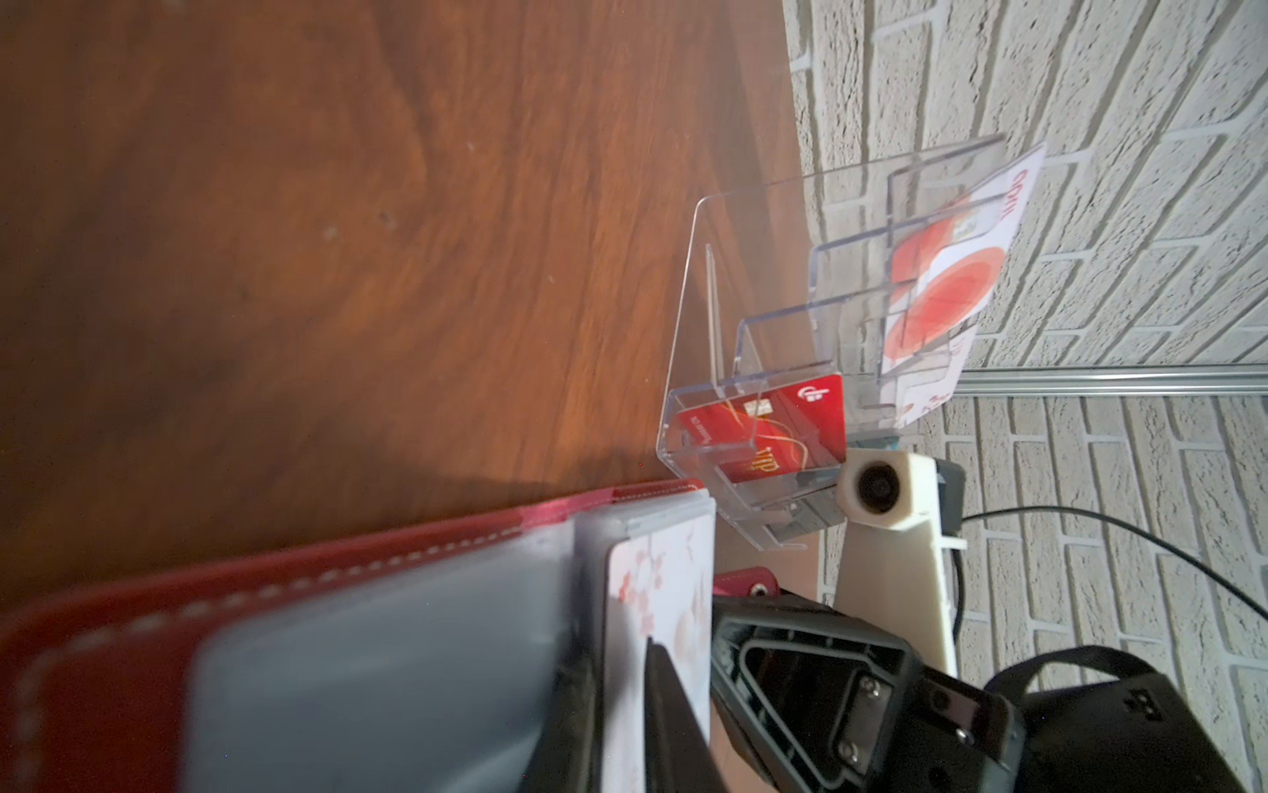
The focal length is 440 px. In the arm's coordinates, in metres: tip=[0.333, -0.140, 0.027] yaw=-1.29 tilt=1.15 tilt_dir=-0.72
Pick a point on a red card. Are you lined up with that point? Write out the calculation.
Red card: at (763, 414)
Spot straight below the gripper: (617, 669)
Gap right in the picture ≈ 0.082 m
Gap up in the picture ≈ 0.053 m
Picture right, in the arm's axes = (cos(yaw), sin(yaw)) = (cos(-1.29), sin(-1.29)) = (0.277, -0.961)
Picture up, in the arm's axes = (-sin(yaw), cos(yaw)) = (0.961, 0.277)
Move = gap right * picture right + gap up * picture up = 0.082 * (0.277, -0.961) + 0.053 * (0.961, 0.277) = (0.074, -0.064) m
Target = tip + move = (0.333, -0.140) + (0.074, -0.064) = (0.407, -0.204) m
Length of the move = sqrt(0.074^2 + (-0.064)^2) = 0.098 m
Lined up (within 0.02 m)? 0.098 >= 0.02, so no
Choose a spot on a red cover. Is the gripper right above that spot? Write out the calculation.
Red cover: at (99, 648)
Spot straight below the gripper: (617, 669)
Gap right in the picture ≈ -0.071 m
Gap up in the picture ≈ 0.028 m
Picture right, in the arm's axes = (cos(yaw), sin(yaw)) = (cos(-1.29), sin(-1.29)) = (0.277, -0.961)
Picture up, in the arm's axes = (-sin(yaw), cos(yaw)) = (0.961, 0.277)
Move = gap right * picture right + gap up * picture up = -0.071 * (0.277, -0.961) + 0.028 * (0.961, 0.277) = (0.007, 0.076) m
Target = tip + move = (0.333, -0.140) + (0.007, 0.076) = (0.340, -0.064) m
Length of the move = sqrt(0.007^2 + 0.076^2) = 0.076 m
Lined up (within 0.02 m)? 0.076 >= 0.02, so no
